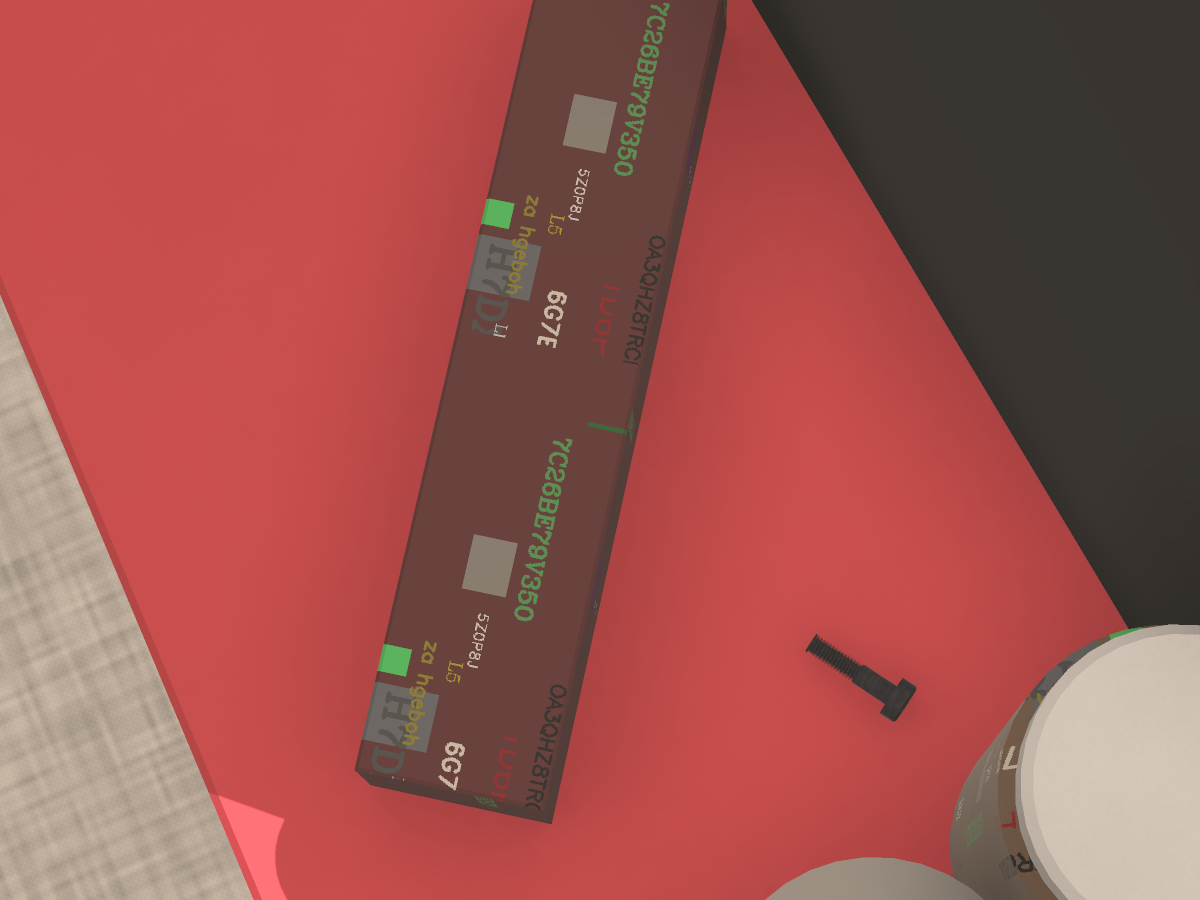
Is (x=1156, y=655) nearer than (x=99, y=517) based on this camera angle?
Yes

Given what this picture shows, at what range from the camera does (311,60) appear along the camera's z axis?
76.3 centimetres

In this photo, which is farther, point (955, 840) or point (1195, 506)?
point (955, 840)

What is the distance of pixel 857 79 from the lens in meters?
0.696

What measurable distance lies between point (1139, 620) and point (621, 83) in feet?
0.541

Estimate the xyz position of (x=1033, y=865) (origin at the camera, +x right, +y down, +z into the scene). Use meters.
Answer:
(0.079, 0.075, 0.589)

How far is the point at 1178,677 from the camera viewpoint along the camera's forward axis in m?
0.577

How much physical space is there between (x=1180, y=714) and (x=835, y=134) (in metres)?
0.218

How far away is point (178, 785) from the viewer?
1334 millimetres

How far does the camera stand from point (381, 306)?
0.751 metres

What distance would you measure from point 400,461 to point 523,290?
0.056m

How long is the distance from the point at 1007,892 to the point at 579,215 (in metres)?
0.186

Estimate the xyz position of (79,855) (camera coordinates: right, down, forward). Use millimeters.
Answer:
(-213, 166, 1330)

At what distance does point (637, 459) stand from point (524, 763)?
3.33 inches

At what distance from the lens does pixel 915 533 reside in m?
0.736

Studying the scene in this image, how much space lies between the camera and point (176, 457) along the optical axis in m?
0.745

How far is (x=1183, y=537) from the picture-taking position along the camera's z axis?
0.632m

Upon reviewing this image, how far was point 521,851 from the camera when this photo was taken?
0.725 meters

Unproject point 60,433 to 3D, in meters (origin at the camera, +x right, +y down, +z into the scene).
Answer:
(-0.124, -0.004, 0.749)

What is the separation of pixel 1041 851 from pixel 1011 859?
0.063 ft
